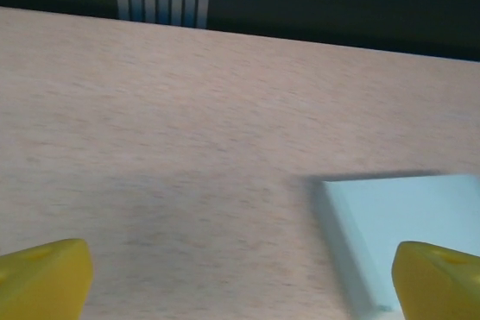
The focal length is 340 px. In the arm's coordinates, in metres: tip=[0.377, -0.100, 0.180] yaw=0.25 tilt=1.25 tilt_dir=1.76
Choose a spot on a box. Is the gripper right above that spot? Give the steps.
Box: pixel (413, 229)
Spot straight below the gripper: below the picture
Error right in the picture ≈ 0.163 m
Error up in the picture ≈ 0.093 m
Picture right, in the arm's axes = (cos(yaw), sin(yaw)) = (cos(0.25), sin(0.25)) = (0.969, 0.247)
Picture up, in the arm's axes = (-sin(yaw), cos(yaw)) = (-0.247, 0.969)
Move = error right × picture right + error up × picture up = 0.163 × (0.969, 0.247) + 0.093 × (-0.247, 0.969) = (0.135, 0.130) m
New position = tip + move = (0.377, -0.100) + (0.135, 0.130) = (0.512, 0.030) m
Distance to move = √(0.135² + 0.130²) = 0.187 m
Lined up (within 0.02 m)? 0.187 ≥ 0.02, so no
